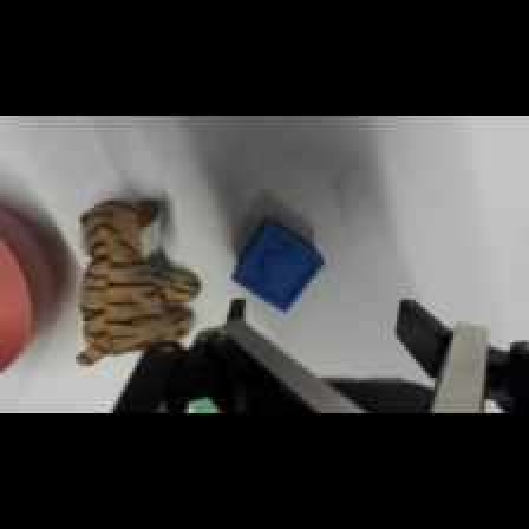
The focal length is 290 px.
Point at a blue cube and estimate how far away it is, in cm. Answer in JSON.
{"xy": [277, 263], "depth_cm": 22.7}
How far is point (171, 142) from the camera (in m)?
0.25
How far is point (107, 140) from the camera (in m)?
0.25
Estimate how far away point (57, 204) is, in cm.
26.1
